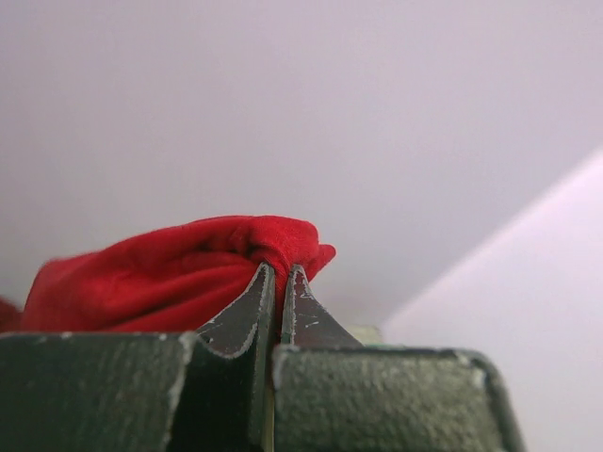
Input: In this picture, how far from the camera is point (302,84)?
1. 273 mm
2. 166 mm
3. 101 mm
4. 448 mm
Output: 4
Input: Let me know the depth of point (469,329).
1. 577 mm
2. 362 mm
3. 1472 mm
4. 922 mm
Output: 4
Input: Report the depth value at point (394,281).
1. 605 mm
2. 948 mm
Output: 2
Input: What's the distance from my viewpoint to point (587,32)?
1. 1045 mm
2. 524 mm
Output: 2
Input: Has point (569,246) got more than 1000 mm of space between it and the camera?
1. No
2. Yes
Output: 1
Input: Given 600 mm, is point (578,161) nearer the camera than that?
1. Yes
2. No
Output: 2
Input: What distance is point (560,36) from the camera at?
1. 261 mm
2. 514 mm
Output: 2
